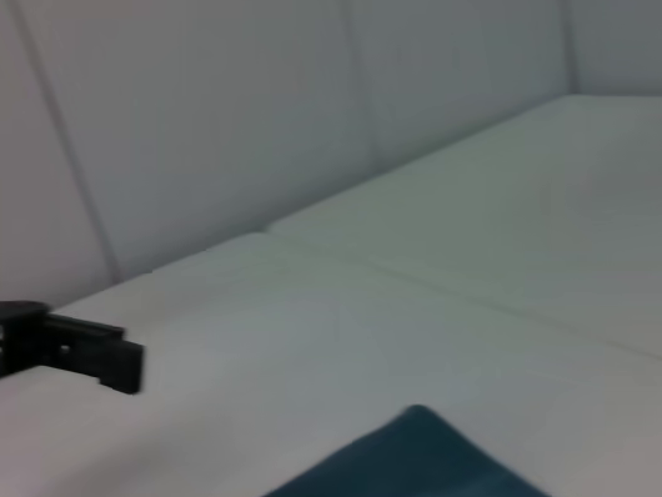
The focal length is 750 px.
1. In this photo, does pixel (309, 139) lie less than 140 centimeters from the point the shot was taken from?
Yes
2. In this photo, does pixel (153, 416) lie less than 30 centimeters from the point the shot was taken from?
No
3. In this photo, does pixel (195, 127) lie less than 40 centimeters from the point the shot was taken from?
No
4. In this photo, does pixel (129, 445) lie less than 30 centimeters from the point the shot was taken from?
No
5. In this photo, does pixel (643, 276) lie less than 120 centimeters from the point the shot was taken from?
Yes
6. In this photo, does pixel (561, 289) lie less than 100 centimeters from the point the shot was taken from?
Yes
